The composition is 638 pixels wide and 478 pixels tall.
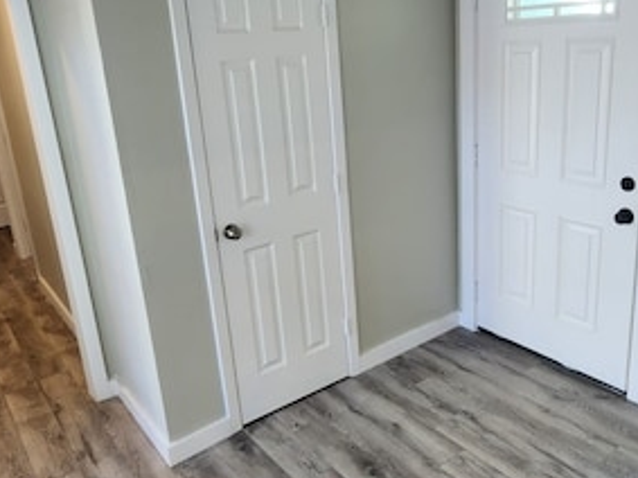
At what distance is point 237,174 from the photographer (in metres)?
2.42

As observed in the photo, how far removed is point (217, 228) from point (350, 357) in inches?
39.5

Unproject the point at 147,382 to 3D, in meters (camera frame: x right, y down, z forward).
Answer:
(-0.69, 0.59, 2.58)

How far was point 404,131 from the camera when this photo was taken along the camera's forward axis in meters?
2.86

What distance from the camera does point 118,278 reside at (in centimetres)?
257

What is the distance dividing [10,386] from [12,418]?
12.6 inches

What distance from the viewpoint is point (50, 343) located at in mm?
3673

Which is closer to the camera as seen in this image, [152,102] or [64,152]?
[152,102]

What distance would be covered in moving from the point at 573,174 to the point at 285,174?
4.12ft

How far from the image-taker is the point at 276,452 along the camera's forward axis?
2.55m

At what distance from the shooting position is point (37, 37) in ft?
8.47

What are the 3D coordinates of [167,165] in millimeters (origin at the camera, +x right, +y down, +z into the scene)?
(-544, -276, 2258)

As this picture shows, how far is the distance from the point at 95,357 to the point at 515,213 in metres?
2.15

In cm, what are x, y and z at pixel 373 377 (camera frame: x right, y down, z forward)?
(28, 68, 299)

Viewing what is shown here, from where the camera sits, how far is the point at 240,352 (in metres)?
2.63

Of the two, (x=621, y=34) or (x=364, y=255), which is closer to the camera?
(x=621, y=34)

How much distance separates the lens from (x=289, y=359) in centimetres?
278

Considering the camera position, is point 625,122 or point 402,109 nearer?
point 625,122

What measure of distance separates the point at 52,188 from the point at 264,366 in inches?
48.6

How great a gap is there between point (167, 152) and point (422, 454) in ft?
5.08

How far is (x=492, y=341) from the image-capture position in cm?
318
